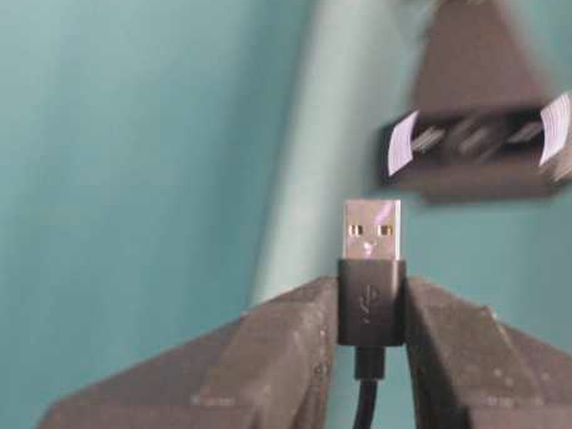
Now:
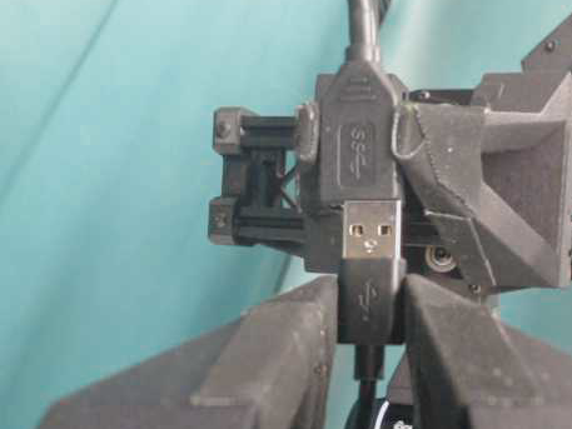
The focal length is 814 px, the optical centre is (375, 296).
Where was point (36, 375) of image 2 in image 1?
[16, 265]
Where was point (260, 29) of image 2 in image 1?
out of view
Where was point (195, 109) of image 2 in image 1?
out of view
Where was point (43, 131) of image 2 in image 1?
out of view
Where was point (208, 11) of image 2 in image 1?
out of view
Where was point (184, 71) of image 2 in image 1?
out of view
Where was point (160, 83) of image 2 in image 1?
out of view
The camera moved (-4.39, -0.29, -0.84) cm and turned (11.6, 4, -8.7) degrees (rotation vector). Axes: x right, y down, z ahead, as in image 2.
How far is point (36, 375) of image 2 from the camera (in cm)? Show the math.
Same point in image 1: (16, 265)
Lens distortion: small
Corrected for the turn = (16, 265) rotated by (-11.6, -4, 8.7) degrees = (-60, 371)
Shift in x = -60 - 36 = -96 px
Pixels from centre = -60 - 375 = -435 px
Depth = (focal length × move right - pixels from centre × move ahead) / shift = (814 × (-4.39) - (-435) × (-0.84)) / (-96) = (-3573.46 - 365.4) / (-96) = -3938.86 / (-96) = 41.0 cm
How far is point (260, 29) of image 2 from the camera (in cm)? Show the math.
Same point in image 1: out of view, so can't triangulate
Estimated depth ≈ 60.4 cm
